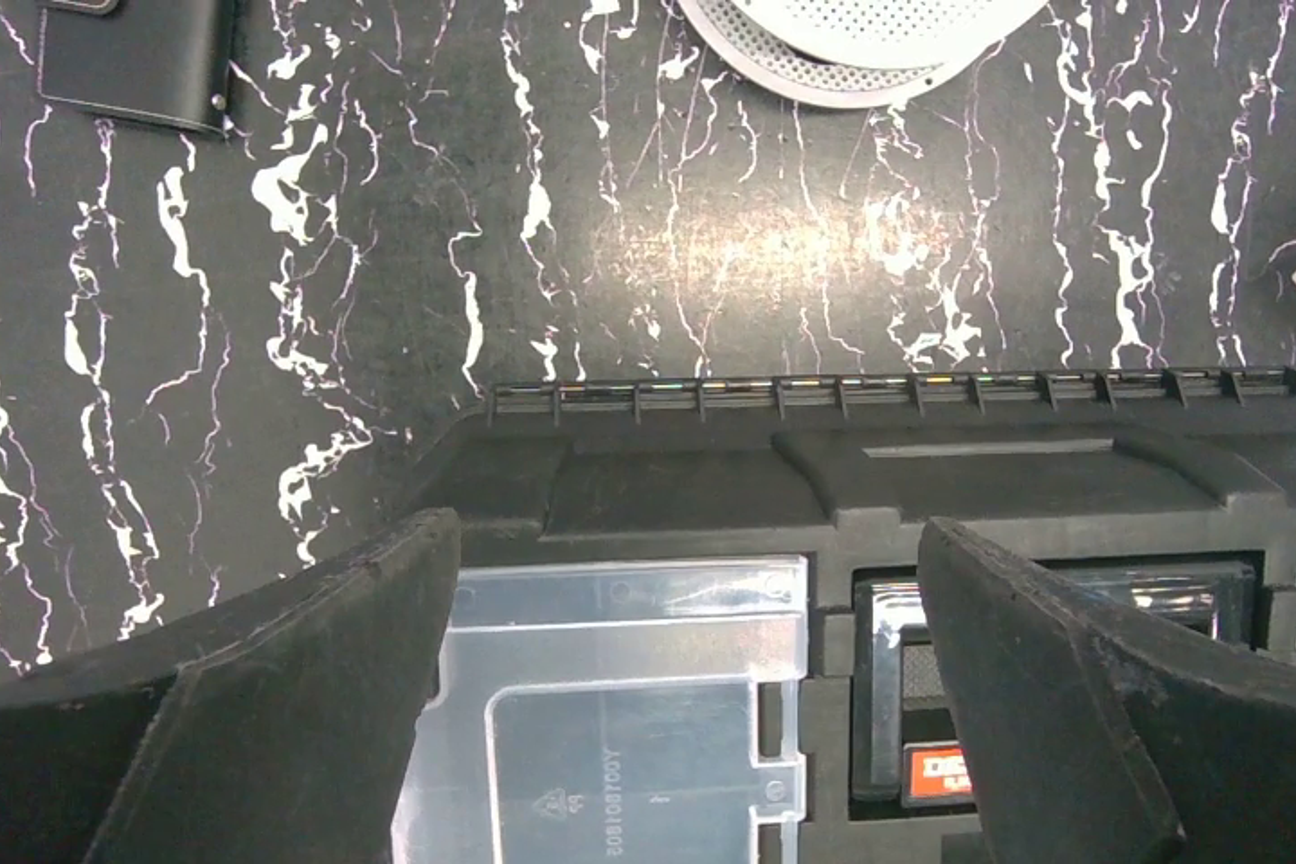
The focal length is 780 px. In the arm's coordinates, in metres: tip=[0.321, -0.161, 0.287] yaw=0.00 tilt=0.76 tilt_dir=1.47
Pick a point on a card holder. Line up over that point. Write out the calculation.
Card holder: pixel (130, 53)
Going straight down, the gripper lands at: (644, 413)
Offset right in the image ≈ -0.236 m
Offset up in the image ≈ 0.170 m
Image right, in the arm's axes = (cos(yaw), sin(yaw)) = (cos(0.00), sin(0.00)) = (1.000, 0.000)
Image up, in the arm's axes = (-sin(yaw), cos(yaw)) = (0.000, 1.000)
Move = offset right × image right + offset up × image up = -0.236 × (1.000, 0.000) + 0.170 × (0.000, 1.000) = (-0.236, 0.170) m
Goal = tip + move = (0.321, -0.161) + (-0.236, 0.170) = (0.085, 0.009) m
Length of the move = √((-0.236)² + 0.170²) = 0.291 m
Already lined up (within 0.02 m)? 0.291 ≥ 0.02, so no
